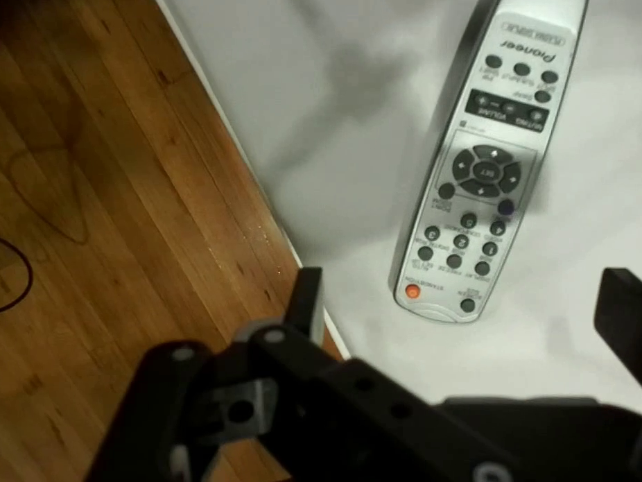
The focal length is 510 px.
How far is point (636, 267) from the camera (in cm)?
25.4
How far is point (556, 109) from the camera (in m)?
0.231
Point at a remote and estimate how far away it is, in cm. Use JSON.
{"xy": [492, 134], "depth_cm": 23.5}
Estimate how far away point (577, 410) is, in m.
0.094
